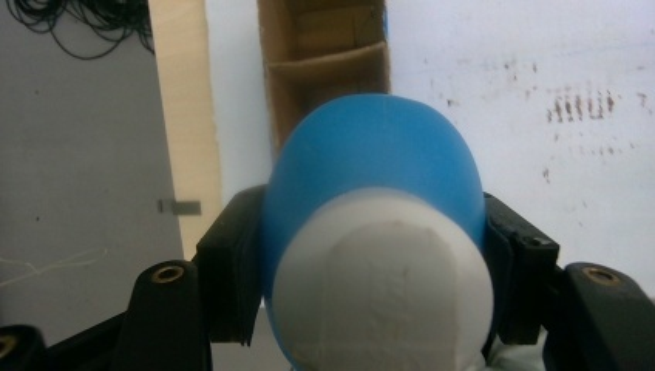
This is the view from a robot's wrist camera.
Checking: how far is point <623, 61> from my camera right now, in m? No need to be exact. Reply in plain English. Point <623, 61> appears at a camera distance of 0.38 meters.
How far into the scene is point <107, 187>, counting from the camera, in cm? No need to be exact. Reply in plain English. From the viewpoint of this photo, point <107, 187> is 122 centimeters away.
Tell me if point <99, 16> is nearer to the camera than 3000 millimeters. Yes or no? Yes
